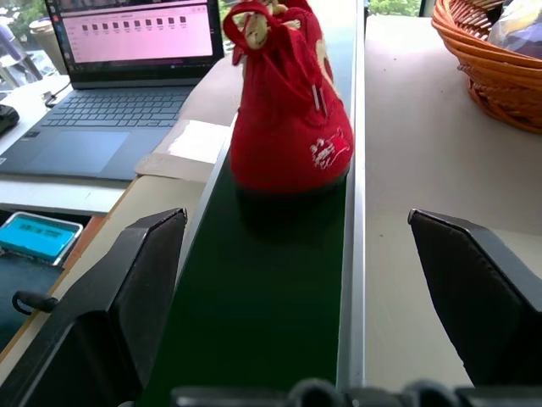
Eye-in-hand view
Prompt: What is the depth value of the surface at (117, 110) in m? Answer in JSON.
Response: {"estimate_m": 0.594}

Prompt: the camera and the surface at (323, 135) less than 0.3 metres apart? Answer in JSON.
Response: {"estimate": true}

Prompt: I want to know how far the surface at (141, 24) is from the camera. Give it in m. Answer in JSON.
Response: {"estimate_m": 0.596}

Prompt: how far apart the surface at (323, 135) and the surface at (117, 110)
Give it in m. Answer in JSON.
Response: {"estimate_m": 0.542}

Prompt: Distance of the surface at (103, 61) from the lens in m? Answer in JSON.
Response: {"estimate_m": 0.643}

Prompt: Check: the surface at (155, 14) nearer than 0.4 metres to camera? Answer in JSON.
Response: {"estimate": false}

